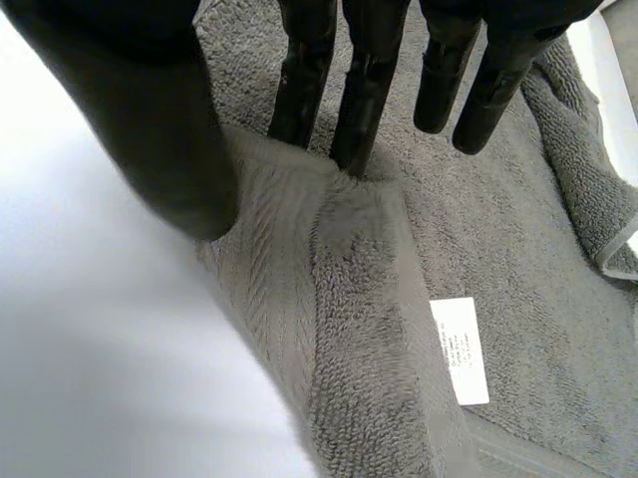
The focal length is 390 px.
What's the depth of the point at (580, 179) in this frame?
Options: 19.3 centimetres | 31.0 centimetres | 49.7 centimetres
31.0 centimetres
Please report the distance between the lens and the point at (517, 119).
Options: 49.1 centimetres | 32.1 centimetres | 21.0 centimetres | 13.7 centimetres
32.1 centimetres
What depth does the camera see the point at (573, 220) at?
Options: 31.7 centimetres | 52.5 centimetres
31.7 centimetres
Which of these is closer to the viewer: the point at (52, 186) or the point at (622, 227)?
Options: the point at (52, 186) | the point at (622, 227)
the point at (52, 186)
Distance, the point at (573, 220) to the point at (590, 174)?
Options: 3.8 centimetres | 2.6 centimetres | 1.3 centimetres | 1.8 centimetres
3.8 centimetres
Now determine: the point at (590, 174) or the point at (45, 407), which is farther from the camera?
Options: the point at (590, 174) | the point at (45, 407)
the point at (590, 174)
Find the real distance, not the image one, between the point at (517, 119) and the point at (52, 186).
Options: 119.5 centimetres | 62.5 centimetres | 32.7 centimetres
32.7 centimetres
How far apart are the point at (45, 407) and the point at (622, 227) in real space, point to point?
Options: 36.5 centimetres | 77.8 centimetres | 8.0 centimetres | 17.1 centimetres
36.5 centimetres
